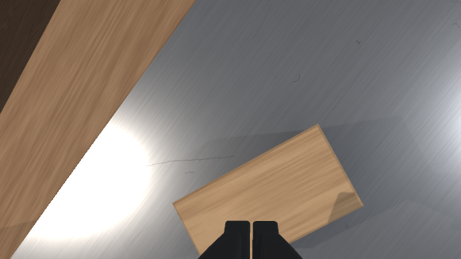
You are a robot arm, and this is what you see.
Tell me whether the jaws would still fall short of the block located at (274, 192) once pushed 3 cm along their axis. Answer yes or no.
yes
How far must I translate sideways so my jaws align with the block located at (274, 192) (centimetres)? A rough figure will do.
right 1 cm
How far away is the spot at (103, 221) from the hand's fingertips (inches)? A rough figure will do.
6 in
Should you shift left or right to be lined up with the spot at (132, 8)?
left
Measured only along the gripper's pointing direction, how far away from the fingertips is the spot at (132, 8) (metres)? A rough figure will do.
0.14 m
